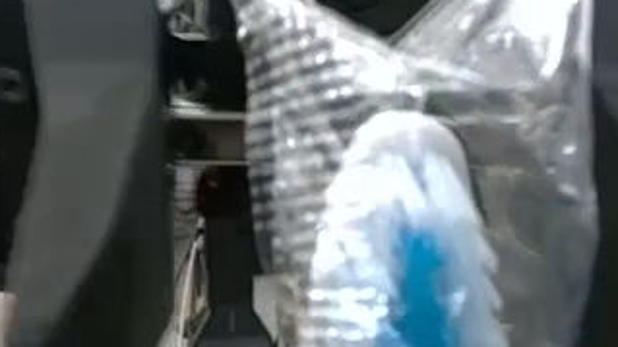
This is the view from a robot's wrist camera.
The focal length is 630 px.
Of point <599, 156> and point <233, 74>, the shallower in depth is point <599, 156>.
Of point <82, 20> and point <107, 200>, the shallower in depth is point <107, 200>.
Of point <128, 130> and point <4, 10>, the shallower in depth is point <128, 130>.
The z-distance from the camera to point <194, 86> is 11.4 cm.
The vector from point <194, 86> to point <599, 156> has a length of 6.8 cm.
